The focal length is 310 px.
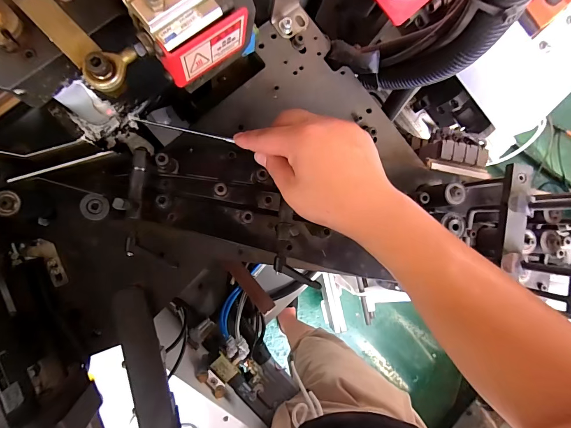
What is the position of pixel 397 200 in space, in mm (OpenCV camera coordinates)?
(93, -11, 261)

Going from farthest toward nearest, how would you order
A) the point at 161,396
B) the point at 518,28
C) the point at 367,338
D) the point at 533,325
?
the point at 367,338 → the point at 518,28 → the point at 161,396 → the point at 533,325

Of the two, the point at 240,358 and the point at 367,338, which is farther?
the point at 367,338

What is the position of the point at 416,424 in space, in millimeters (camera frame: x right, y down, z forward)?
(184, 296, 437)

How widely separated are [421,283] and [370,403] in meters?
0.312

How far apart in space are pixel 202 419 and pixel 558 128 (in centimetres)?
191.3

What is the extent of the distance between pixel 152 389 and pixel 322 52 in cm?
44.0

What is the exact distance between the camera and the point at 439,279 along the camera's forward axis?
25.4 cm

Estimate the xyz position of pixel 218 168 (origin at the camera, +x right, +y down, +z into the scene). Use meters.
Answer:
(-0.079, -0.053, 0.368)

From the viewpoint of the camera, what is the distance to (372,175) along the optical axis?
0.263m

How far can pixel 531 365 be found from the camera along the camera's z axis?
0.230 m

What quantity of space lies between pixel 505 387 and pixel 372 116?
306 mm

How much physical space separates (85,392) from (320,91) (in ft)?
1.373

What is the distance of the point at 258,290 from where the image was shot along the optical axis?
1.931 ft

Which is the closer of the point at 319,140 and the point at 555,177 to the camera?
the point at 319,140

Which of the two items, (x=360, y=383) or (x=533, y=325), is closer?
(x=533, y=325)

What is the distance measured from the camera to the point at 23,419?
24.3 centimetres

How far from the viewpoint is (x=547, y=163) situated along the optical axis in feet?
5.009

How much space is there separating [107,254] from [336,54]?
353mm

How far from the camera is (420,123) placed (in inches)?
29.11

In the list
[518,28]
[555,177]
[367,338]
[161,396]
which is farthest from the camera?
[555,177]

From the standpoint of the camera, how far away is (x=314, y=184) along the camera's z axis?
0.824ft

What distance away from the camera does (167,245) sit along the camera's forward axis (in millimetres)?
342
